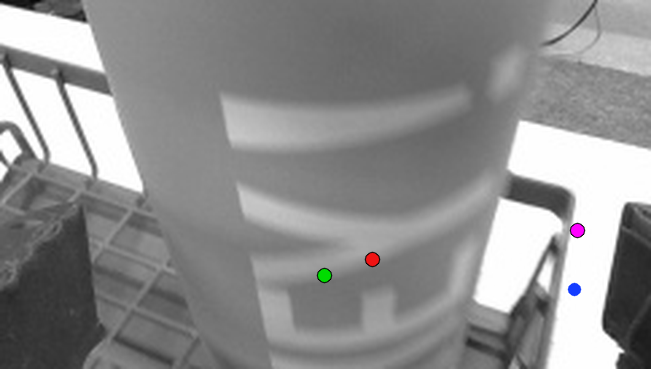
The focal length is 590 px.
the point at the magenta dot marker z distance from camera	284 mm
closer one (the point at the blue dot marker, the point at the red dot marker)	The point at the red dot marker
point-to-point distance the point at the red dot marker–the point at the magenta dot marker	225 mm
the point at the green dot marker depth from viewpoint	90 mm
